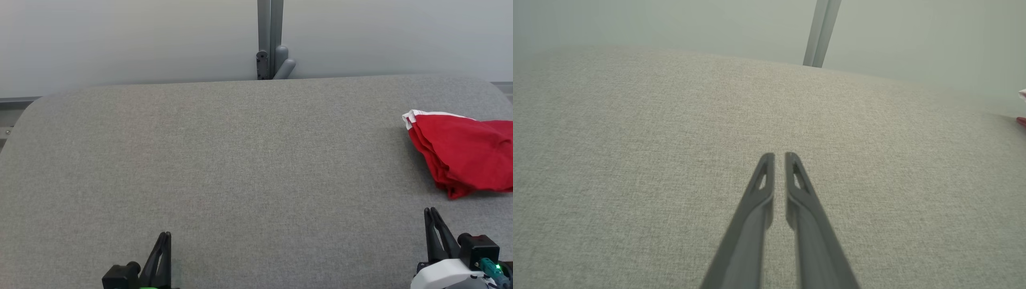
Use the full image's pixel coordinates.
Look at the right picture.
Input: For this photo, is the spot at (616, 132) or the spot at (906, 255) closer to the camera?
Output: the spot at (906, 255)
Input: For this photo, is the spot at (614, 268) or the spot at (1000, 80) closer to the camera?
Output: the spot at (614, 268)
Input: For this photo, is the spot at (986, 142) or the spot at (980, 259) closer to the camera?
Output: the spot at (980, 259)
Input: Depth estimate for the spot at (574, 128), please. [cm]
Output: 20.8 centimetres
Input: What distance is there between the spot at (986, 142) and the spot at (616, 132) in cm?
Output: 43.7 centimetres
